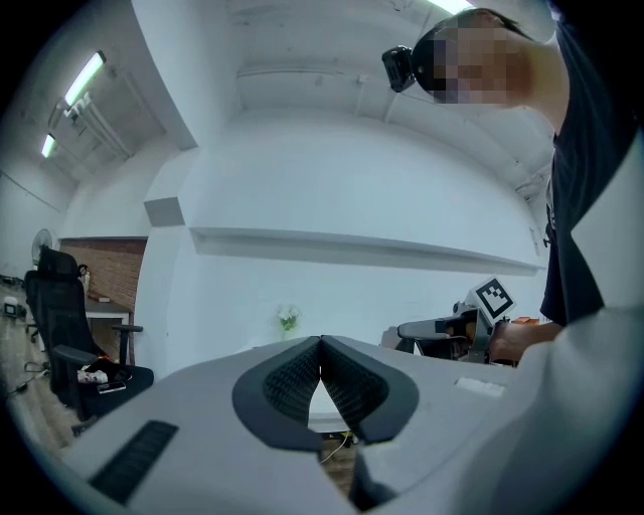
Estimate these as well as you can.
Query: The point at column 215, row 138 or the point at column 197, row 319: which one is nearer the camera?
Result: The point at column 197, row 319, it seems.
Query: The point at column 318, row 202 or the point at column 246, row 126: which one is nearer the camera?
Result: The point at column 318, row 202, it seems.
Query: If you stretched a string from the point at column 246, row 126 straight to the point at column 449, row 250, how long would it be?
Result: approx 2324 millimetres
